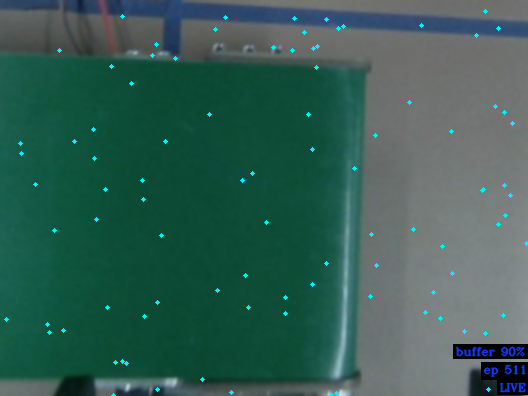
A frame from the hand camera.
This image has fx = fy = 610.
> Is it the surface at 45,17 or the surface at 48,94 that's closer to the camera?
the surface at 48,94
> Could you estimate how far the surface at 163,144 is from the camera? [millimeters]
281 millimeters
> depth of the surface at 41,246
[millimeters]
278 millimeters
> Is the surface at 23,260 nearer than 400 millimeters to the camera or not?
yes
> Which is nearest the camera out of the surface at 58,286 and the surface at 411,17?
the surface at 58,286
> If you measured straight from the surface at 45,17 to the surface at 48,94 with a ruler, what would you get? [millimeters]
92 millimeters
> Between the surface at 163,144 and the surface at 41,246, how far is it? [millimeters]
73 millimeters
